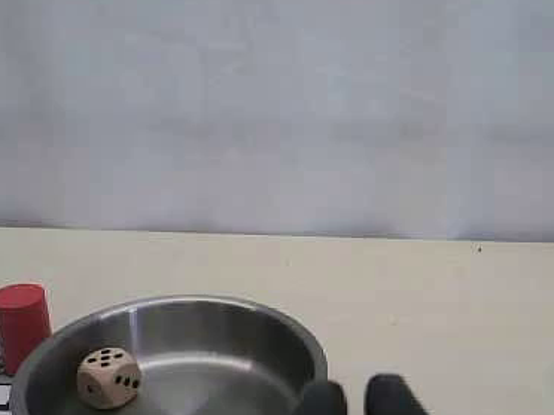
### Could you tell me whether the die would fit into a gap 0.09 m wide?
Yes

